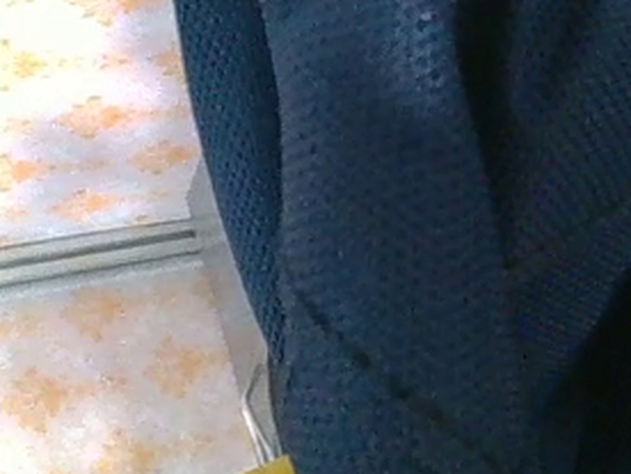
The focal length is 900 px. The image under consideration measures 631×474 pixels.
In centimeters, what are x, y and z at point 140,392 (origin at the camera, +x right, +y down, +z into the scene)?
(-15.7, 13.9, 84.2)

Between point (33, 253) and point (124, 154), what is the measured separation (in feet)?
0.529

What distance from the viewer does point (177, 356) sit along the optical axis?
0.865 m

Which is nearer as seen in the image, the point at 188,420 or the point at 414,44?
the point at 414,44

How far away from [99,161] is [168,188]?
9.0 cm

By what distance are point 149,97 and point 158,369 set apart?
11.36 inches

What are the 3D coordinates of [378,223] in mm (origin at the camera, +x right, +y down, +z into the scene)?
(5, -1, 67)

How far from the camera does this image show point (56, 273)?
33.26 inches

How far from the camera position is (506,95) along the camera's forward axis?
76 mm

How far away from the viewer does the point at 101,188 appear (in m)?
0.787

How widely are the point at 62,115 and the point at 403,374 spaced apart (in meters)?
0.643

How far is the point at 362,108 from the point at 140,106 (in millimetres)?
637

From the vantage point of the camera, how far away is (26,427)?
803 mm

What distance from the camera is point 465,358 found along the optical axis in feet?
0.212

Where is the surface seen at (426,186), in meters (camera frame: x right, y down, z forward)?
(0.008, -0.004, 0.067)

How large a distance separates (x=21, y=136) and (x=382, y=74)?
65.1 centimetres

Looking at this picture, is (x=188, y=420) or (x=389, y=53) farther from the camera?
(x=188, y=420)

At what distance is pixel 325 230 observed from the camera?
69 mm

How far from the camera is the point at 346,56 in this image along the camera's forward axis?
6.9 centimetres

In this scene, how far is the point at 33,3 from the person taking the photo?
54.6 centimetres
